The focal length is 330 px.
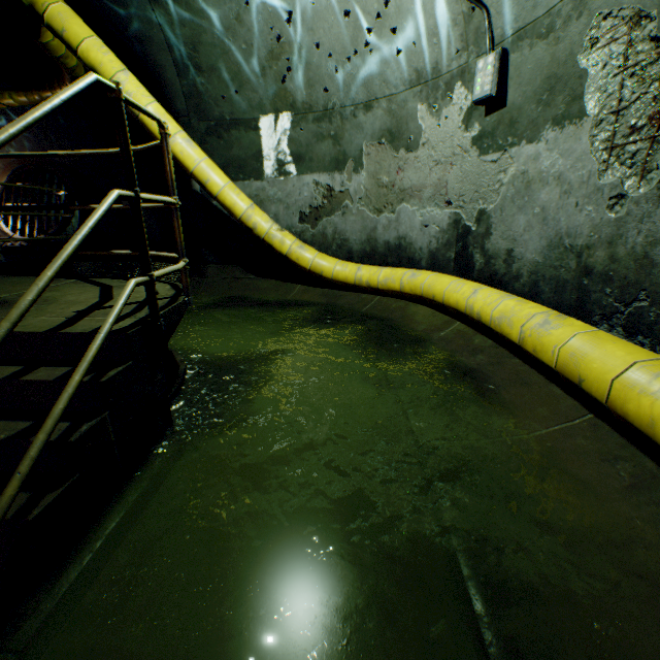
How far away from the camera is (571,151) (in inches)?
108

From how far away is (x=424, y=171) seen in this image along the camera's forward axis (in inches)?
182

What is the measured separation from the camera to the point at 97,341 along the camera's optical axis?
5.17ft

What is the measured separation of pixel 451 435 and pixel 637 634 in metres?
1.22

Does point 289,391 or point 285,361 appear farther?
point 285,361

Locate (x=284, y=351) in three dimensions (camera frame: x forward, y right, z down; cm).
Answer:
(418, -58, 27)

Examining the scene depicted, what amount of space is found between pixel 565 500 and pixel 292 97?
621 centimetres

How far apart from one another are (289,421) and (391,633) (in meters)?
1.59

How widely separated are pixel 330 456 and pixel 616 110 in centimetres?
319

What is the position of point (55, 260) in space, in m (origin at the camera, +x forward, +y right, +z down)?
(1.35, -1.13, -0.29)

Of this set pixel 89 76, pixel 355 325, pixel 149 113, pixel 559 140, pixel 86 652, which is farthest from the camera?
pixel 355 325

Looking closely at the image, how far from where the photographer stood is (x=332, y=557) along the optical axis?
163 centimetres

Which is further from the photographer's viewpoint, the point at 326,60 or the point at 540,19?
the point at 326,60

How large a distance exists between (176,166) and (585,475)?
471 inches

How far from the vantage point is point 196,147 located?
515 centimetres

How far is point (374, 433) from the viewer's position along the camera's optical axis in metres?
2.57

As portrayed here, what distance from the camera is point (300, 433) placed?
2.57 metres

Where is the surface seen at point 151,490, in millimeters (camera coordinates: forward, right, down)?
(1957, -1061, 951)

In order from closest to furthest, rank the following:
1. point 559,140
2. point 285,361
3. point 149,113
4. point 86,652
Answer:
point 86,652 < point 149,113 < point 559,140 < point 285,361

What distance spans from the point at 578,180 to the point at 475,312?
1385 mm

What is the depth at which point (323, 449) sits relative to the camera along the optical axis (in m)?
2.40

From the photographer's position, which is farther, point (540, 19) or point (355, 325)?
point (355, 325)

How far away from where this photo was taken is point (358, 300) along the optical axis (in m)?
5.44
